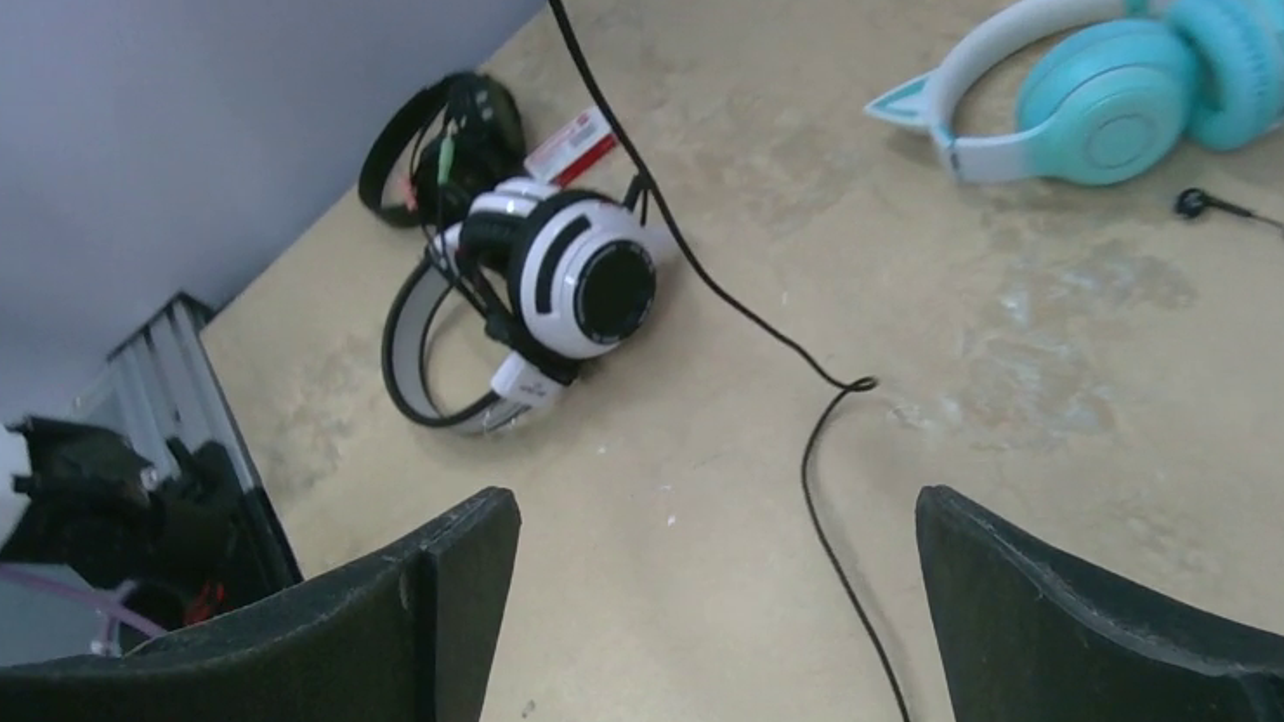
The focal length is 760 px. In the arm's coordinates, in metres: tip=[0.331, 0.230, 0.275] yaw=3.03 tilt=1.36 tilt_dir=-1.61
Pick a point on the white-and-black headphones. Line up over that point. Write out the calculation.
White-and-black headphones: pixel (559, 238)
Spot straight below the gripper: (907, 674)
Error right in the image ≈ -0.156 m
Error up in the image ≈ 0.235 m
Image right, in the arm's axes = (cos(yaw), sin(yaw)) = (cos(3.03), sin(3.03)) = (-0.994, 0.111)
Image up, in the arm's axes = (-sin(yaw), cos(yaw)) = (-0.111, -0.994)
Move = error right × image right + error up × image up = -0.156 × (-0.994, 0.111) + 0.235 × (-0.111, -0.994) = (0.129, -0.251) m
New position = tip + move = (0.331, 0.230) + (0.129, -0.251) = (0.460, -0.021) m
Length of the move = √(0.129² + (-0.251)²) = 0.282 m
Lined up to begin with (within 0.02 m)? 0.282 ≥ 0.02, so no
